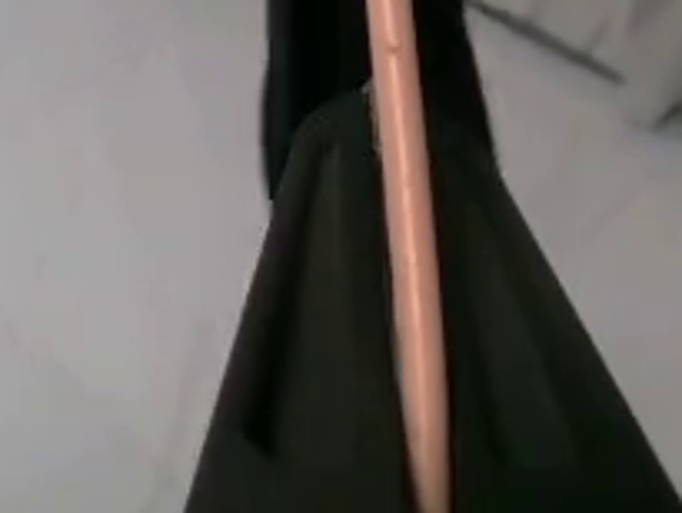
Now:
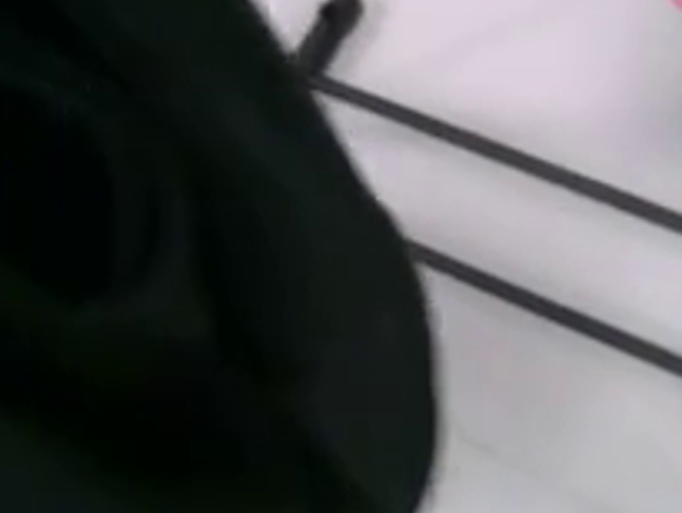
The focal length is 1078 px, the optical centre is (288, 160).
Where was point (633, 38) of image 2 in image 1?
out of view
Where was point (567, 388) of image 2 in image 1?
out of view
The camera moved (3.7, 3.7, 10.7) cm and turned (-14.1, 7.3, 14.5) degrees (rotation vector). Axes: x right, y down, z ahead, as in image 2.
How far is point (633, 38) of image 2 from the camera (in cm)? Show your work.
Same point in image 1: out of view, so can't triangulate
Depth: about 123.3 cm
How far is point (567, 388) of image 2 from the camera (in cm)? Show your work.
Same point in image 1: out of view, so can't triangulate
Depth: about 105.0 cm
